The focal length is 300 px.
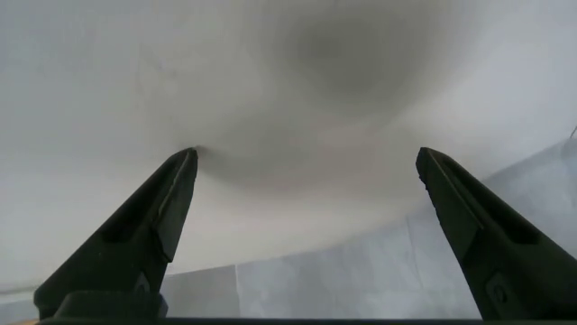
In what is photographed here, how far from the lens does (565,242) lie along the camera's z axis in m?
0.49

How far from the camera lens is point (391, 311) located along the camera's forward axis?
659 mm
